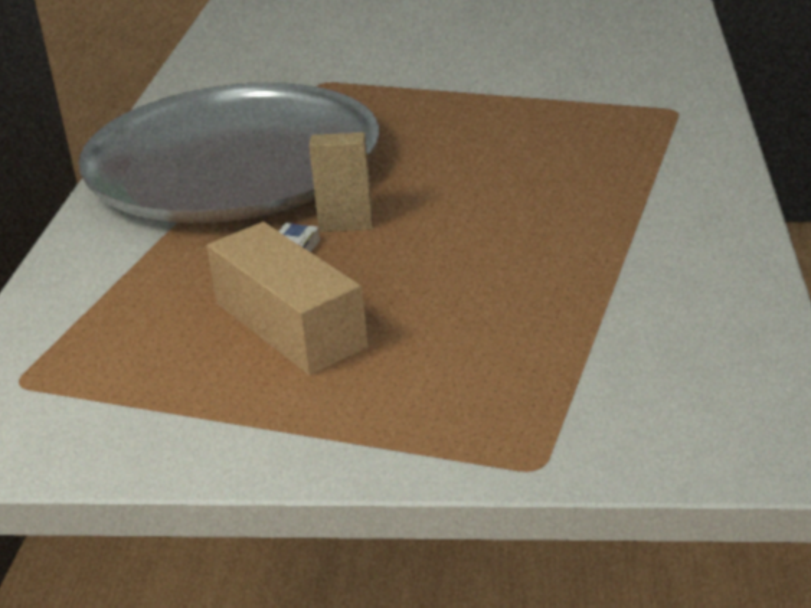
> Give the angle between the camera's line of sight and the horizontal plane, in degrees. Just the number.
32
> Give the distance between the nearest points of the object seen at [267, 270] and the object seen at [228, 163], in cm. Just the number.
7.4
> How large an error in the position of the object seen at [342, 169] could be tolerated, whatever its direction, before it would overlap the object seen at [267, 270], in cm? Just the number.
7.8
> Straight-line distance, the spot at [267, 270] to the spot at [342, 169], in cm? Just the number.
15.1
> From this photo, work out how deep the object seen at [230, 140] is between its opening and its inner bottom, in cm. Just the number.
2.6
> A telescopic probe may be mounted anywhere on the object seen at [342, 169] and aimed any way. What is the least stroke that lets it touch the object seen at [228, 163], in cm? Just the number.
0.5
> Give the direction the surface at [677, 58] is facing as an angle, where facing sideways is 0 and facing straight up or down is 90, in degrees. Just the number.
90
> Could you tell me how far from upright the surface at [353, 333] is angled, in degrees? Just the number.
0
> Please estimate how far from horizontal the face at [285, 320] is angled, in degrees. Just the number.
90
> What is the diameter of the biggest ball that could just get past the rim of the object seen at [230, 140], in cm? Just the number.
26.4
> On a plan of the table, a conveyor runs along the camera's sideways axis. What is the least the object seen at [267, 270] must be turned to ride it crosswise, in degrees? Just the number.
35
